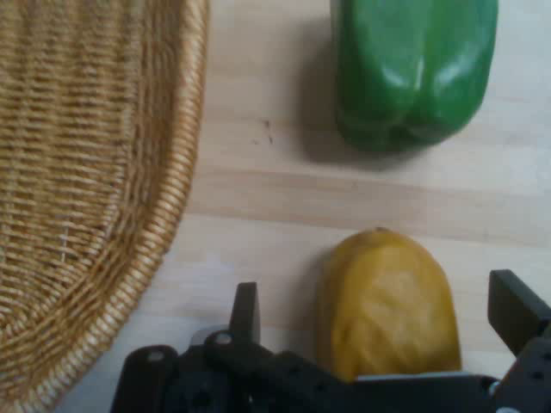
Operator: is the yellow fruit at (387, 301) more distant from the lens than the wicker basket at (87, 172)
Yes or no?
Robot: no
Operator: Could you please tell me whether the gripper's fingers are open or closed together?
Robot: The gripper's fingers are open, with a gap between them.
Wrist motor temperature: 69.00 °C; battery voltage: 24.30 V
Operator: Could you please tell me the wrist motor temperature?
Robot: 69.00 °C
Operator: How far back from the lens is the point at (259, 198)?
Robot: 0.247 m
Operator: Tell me how far it is between the yellow fruit at (387, 301) and the wicker basket at (87, 172).
Robot: 0.151 m
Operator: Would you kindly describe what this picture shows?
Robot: A black gripper is close to a yellow-orange, fruit-like object on a light wooden surface, with a glossy green pepper and a woven basket nearby.
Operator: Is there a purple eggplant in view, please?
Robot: No, there is no purple eggplant in view.
